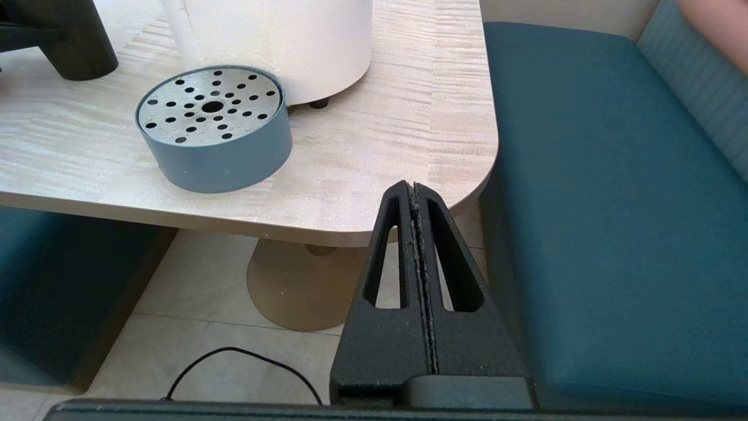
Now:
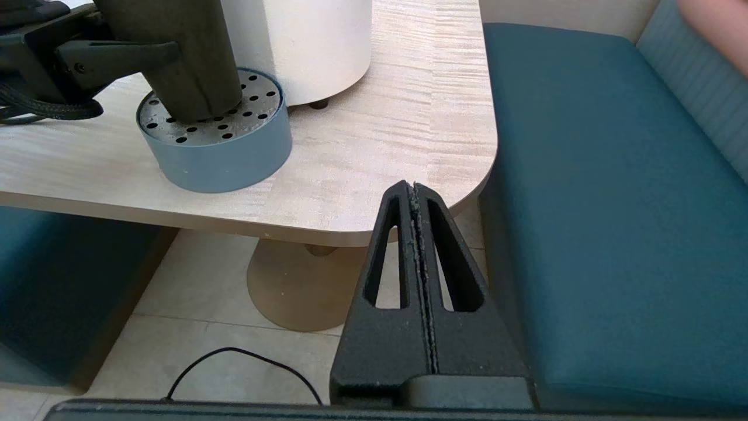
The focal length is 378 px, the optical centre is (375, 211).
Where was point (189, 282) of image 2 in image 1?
[188, 281]
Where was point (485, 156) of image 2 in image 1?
[486, 156]
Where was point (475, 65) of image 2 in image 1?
[476, 65]
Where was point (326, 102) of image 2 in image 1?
[326, 101]
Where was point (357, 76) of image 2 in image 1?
[357, 76]
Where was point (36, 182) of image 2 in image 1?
[34, 182]
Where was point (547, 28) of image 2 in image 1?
[547, 27]
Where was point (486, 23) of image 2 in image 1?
[486, 22]
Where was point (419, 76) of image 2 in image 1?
[420, 75]
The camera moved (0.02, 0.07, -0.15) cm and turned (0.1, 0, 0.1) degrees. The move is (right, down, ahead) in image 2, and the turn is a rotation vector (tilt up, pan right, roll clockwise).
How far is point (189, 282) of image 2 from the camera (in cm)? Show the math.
Match in image 1: (188, 281)
Lens distortion: small
With the camera's turn undone = (188, 281) rotated by (-0.1, 0, -0.1) degrees = (188, 282)
Parallax in x = 188 - 189 = -1 px, too small to triangulate
Depth by eye: about 110.8 cm
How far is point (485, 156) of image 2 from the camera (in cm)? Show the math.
Match in image 1: (486, 156)
Lens distortion: small
With the camera's turn undone = (486, 156) rotated by (-0.1, 0, -0.1) degrees = (486, 156)
Parallax in x = 486 - 485 = 1 px, too small to triangulate
Depth by eye: about 36.3 cm
